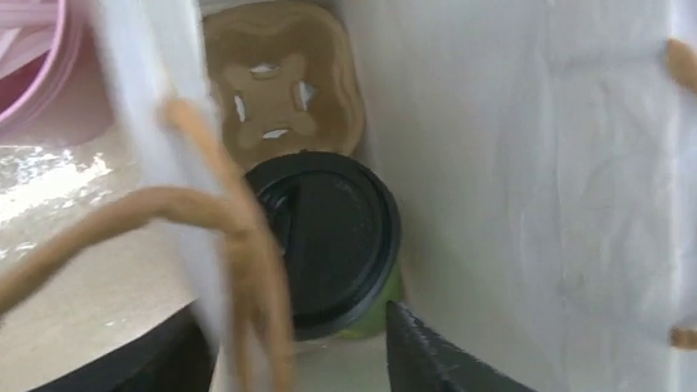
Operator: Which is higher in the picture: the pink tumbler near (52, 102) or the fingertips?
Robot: The pink tumbler near (52, 102).
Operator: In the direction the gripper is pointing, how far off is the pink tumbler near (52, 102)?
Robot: Approximately 89 millimetres.
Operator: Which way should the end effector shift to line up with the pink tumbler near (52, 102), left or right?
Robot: Left.
